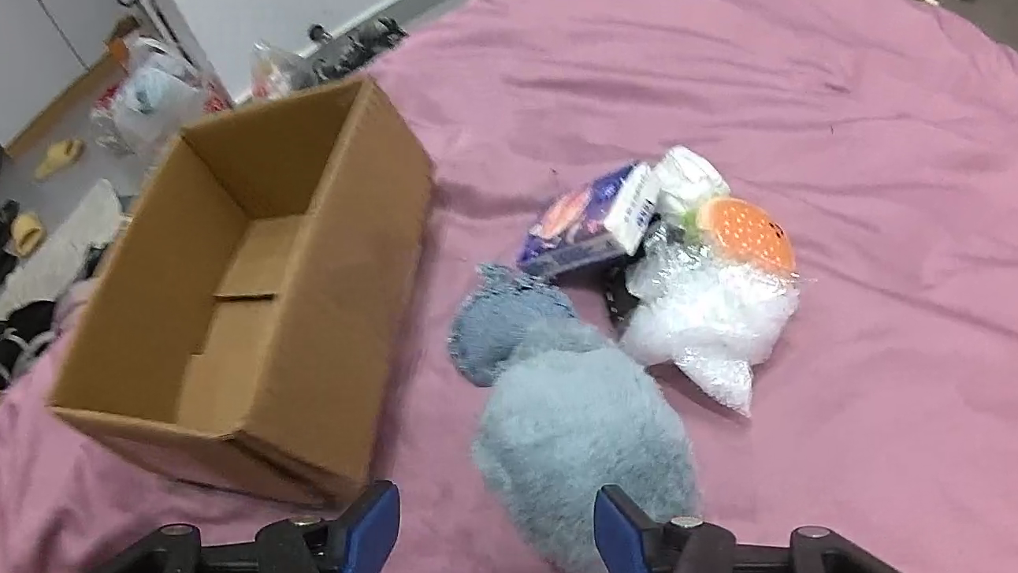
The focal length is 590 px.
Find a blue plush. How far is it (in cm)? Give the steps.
Pixel: (573, 418)
Edges: (480, 471), (632, 360)
Apparent size = sqrt((632 - 480)^2 + (471 - 360)^2) = 188 px
Actual size: about 6.5 cm
Distance = focal length * actual size / apparent size = 590 * 6.5 / 188 = 20.4 cm
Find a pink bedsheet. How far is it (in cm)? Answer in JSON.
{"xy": [932, 400], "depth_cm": 21.8}
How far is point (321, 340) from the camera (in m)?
0.238
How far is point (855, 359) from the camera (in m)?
0.240
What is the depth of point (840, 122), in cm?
31.6
